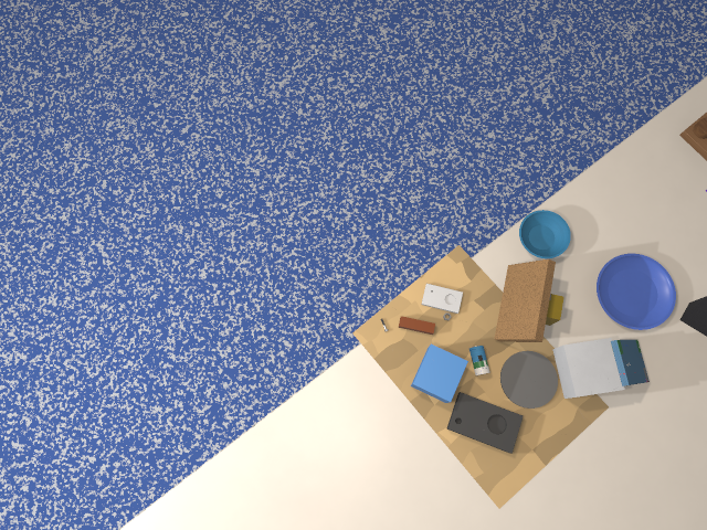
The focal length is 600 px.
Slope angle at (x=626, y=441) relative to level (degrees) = 0°
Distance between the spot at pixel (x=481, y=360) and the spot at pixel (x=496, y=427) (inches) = 4.7 inches
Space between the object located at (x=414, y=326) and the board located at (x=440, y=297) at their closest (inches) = 1.2 inches
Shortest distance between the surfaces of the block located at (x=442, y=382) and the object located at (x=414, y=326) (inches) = 1.0 inches
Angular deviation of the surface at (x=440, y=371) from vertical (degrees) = 90°
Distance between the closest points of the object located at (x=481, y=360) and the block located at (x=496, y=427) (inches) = 1.5 inches
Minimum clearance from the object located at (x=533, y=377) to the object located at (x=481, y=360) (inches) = 0.9 inches
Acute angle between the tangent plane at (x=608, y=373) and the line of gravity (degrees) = 90°
